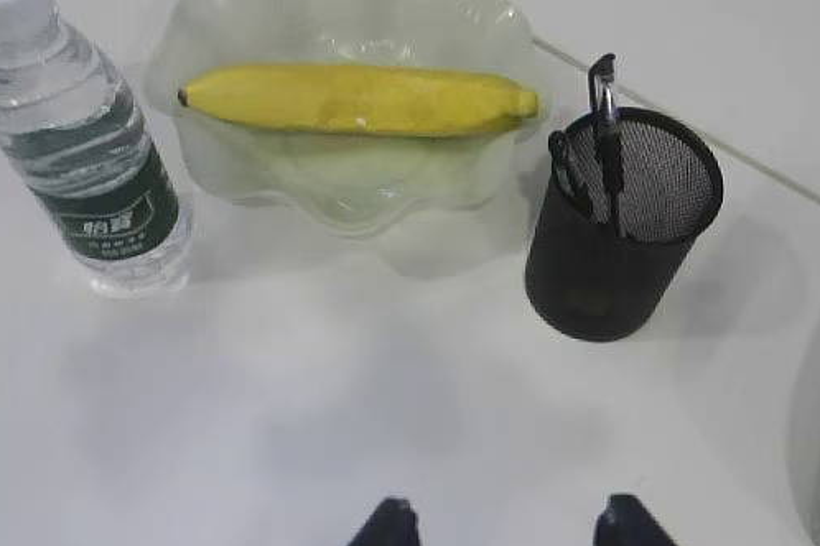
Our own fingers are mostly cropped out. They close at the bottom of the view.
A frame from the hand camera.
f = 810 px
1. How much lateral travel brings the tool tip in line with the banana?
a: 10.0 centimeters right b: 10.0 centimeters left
b
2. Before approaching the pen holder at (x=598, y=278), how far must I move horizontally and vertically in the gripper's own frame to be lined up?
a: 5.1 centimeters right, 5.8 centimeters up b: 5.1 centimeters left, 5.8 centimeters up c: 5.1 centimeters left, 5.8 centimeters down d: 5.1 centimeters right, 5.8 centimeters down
d
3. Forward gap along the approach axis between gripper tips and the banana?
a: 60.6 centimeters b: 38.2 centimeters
b
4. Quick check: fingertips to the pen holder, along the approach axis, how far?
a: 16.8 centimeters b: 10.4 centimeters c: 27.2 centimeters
c
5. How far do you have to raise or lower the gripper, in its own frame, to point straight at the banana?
1.3 centimeters up.
